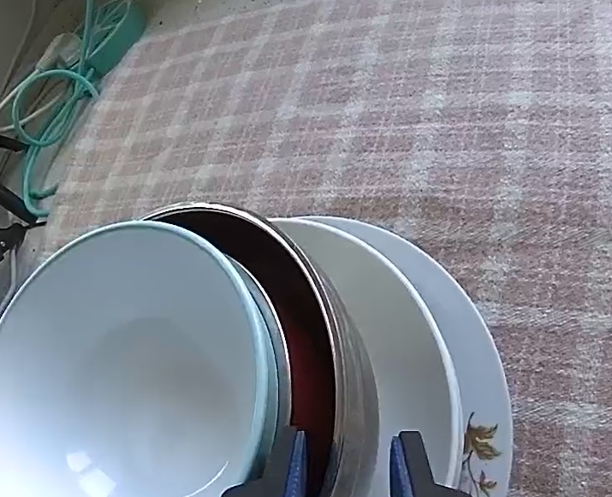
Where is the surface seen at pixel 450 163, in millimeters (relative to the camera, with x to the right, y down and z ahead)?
(72, -44, 258)

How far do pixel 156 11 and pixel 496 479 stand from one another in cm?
58.4

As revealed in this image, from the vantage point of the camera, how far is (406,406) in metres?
0.175

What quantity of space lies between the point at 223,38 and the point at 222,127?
0.342 feet

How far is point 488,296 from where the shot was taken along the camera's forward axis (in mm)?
224

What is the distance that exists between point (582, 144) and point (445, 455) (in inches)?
6.53

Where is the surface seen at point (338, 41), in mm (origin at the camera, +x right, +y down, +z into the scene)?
(20, -140, 337)

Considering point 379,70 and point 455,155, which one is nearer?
point 455,155

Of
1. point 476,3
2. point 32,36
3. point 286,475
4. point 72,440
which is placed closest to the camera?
point 286,475

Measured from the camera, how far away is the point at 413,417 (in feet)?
0.565

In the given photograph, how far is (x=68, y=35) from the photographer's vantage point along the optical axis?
0.515 meters

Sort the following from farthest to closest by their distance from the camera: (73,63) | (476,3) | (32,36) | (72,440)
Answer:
1. (32,36)
2. (73,63)
3. (476,3)
4. (72,440)

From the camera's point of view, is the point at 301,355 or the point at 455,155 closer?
the point at 301,355

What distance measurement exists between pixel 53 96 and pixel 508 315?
539mm

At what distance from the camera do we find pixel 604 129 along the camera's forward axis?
0.746 ft

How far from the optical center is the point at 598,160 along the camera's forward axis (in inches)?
8.75

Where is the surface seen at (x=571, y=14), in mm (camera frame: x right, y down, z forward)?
(155, -146, 268)

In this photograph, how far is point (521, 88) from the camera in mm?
259

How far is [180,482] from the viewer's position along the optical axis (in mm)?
146

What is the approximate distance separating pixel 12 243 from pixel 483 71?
1.436ft

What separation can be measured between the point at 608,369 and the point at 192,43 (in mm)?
394

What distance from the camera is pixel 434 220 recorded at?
25.1cm

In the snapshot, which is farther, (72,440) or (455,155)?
(455,155)
